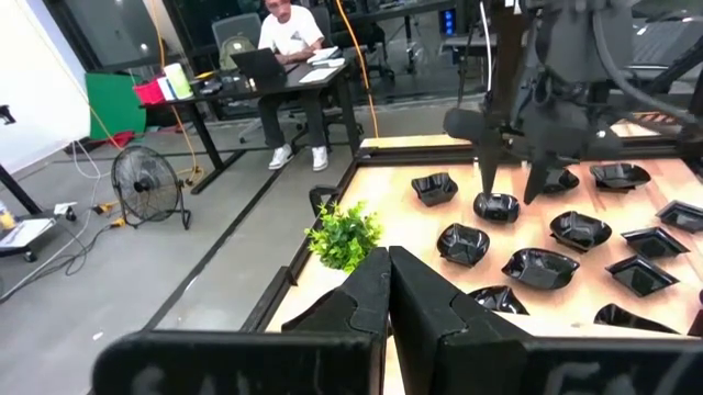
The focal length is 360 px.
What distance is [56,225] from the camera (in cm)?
263.7

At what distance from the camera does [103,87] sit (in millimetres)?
3488

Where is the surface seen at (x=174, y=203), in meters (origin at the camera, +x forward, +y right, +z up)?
(2.346, -1.197, -0.014)

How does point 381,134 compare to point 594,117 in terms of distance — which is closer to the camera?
point 594,117

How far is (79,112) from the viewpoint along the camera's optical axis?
3.725m

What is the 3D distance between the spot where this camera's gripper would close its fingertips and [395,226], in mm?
638

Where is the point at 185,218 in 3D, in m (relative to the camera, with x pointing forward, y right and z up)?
(2.311, -1.107, -0.114)

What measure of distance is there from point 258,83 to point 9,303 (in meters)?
1.867

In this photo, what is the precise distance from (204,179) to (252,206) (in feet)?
2.280

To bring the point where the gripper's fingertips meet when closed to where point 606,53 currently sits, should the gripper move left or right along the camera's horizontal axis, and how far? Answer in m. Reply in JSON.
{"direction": "right", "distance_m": 0.203}

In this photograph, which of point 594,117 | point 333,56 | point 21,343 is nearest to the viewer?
point 594,117

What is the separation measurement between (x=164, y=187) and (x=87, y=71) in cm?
236.6

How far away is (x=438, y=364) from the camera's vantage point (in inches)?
2.38

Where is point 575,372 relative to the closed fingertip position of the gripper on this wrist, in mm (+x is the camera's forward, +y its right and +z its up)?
(-75, 12, 2)

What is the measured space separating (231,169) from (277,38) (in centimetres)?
109.6

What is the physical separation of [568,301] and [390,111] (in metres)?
2.971

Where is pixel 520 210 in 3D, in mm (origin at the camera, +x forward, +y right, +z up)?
(703, 328, -17)

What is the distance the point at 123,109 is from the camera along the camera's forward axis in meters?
3.558

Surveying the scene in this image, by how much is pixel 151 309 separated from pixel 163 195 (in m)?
0.893

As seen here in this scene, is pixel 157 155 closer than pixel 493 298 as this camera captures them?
No

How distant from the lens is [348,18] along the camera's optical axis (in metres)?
3.266

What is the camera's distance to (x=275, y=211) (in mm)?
2249

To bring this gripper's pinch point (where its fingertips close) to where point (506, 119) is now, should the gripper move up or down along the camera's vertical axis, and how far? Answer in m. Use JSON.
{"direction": "up", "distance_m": 0.114}

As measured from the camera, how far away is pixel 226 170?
114.88 inches

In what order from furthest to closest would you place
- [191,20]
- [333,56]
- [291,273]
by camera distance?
[191,20] → [333,56] → [291,273]

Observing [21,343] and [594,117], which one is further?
[21,343]

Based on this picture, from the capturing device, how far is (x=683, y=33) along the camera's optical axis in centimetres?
95.9
